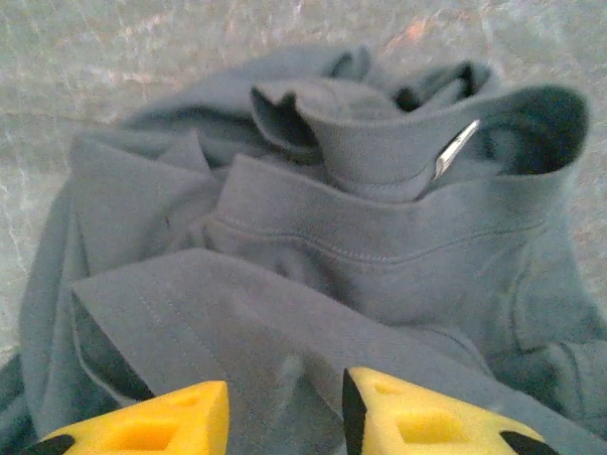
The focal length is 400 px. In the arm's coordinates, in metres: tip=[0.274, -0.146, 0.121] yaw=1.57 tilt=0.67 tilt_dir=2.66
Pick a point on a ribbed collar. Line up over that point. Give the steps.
Ribbed collar: pixel (386, 151)
Going straight down, the gripper lands at: (254, 369)
Error right in the picture: about 0.046 m
Error up in the picture: about 0.072 m
Picture right, in the arm's axes = (cos(yaw), sin(yaw)) = (cos(1.57), sin(1.57)) = (0.001, 1.000)
Picture up, in the arm's axes = (-sin(yaw), cos(yaw)) = (-1.000, 0.001)
Move = error right * picture right + error up * picture up = 0.046 * (0.001, 1.000) + 0.072 * (-1.000, 0.001) = (-0.072, 0.046) m
Target = tip + move = (0.274, -0.146) + (-0.072, 0.046) = (0.202, -0.100) m
Distance to move = sqrt((-0.072)^2 + 0.046^2) = 0.085 m
Lined up before the move (within 0.02 m)? 0.085 >= 0.02, so no
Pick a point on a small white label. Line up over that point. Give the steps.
Small white label: pixel (453, 151)
Going straight down, the gripper lands at: (254, 369)
Error right in the picture: about 0.082 m
Error up in the picture: about 0.078 m
Picture right, in the arm's axes = (cos(yaw), sin(yaw)) = (cos(1.57), sin(1.57)) = (0.001, 1.000)
Picture up, in the arm's axes = (-sin(yaw), cos(yaw)) = (-1.000, 0.001)
Move = error right * picture right + error up * picture up = 0.082 * (0.001, 1.000) + 0.078 * (-1.000, 0.001) = (-0.078, 0.082) m
Target = tip + move = (0.274, -0.146) + (-0.078, 0.082) = (0.196, -0.064) m
Distance to move = sqrt((-0.078)^2 + 0.082^2) = 0.113 m
Lined up before the move (within 0.02 m)? 0.113 >= 0.02, so no
